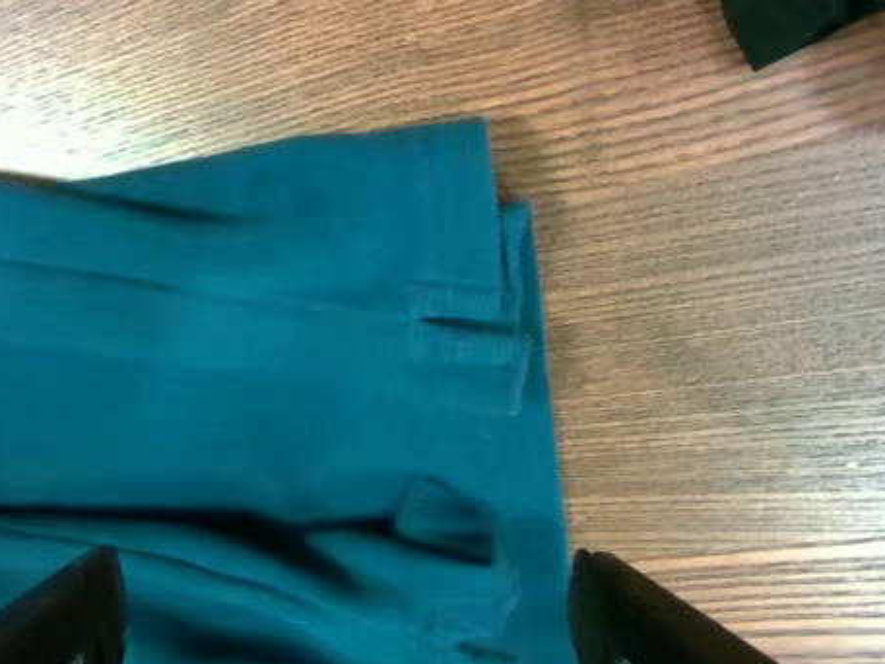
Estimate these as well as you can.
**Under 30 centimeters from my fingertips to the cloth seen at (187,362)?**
yes

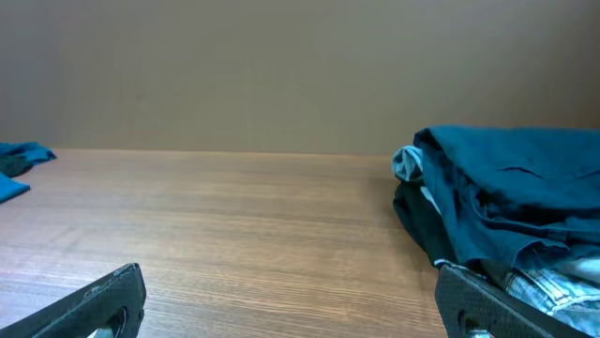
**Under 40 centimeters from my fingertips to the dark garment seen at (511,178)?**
yes

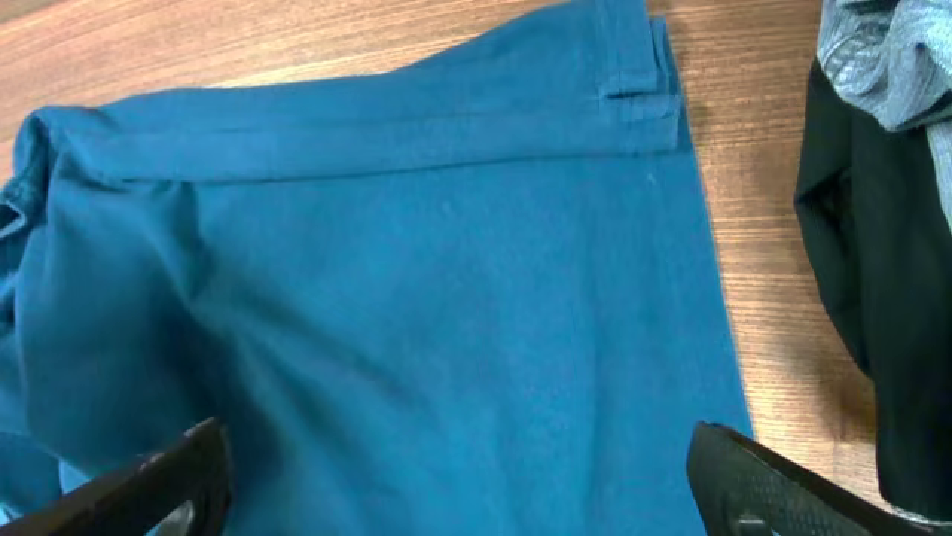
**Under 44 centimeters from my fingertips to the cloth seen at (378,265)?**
yes

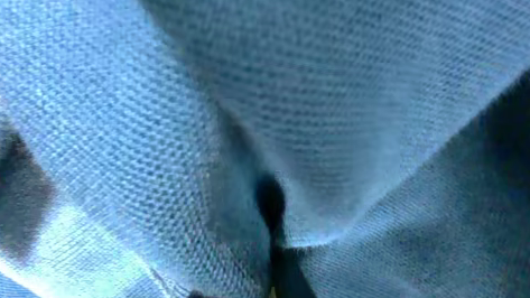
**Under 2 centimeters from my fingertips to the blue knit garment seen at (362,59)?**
no

